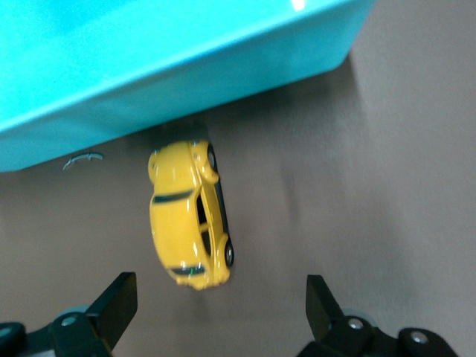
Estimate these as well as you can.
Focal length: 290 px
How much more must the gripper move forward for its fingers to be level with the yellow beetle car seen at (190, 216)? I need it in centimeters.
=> approx. 2.9 centimeters
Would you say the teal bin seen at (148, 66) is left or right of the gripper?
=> left
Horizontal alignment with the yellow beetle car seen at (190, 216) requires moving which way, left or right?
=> left
